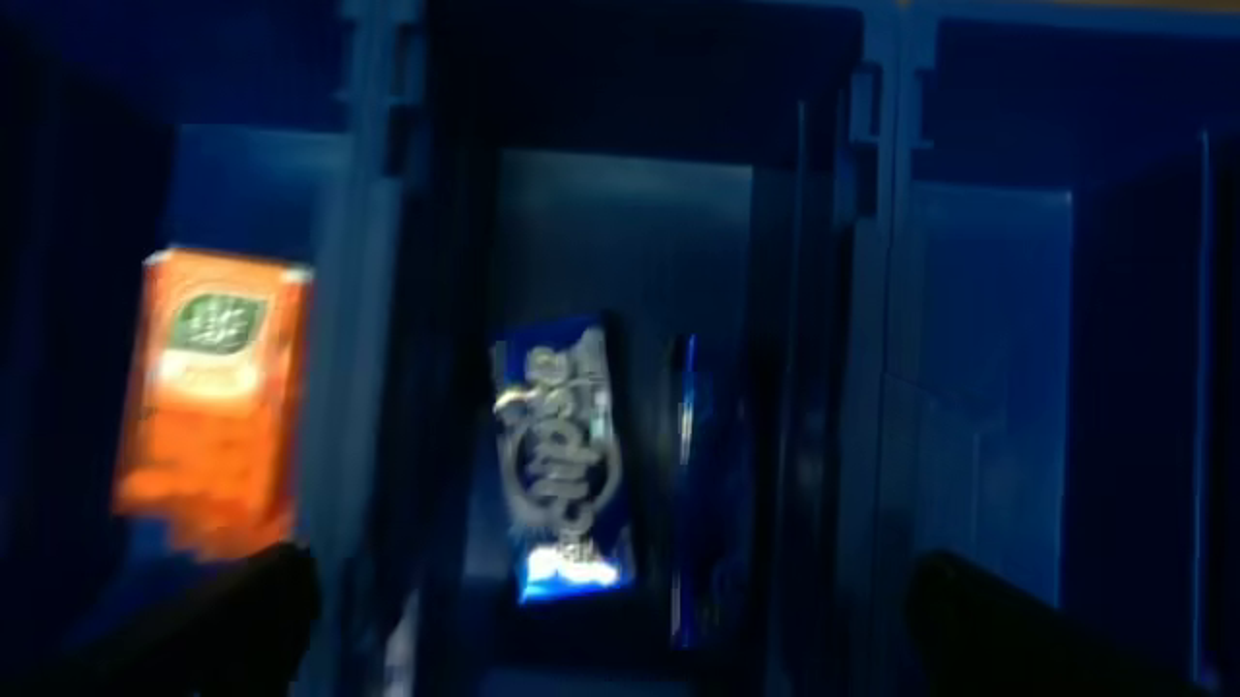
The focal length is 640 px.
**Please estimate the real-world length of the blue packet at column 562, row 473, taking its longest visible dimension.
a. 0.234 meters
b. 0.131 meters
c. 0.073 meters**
c

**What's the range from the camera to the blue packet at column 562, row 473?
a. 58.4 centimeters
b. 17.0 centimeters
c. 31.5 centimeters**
b

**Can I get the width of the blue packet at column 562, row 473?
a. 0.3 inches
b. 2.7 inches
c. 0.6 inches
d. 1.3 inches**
d

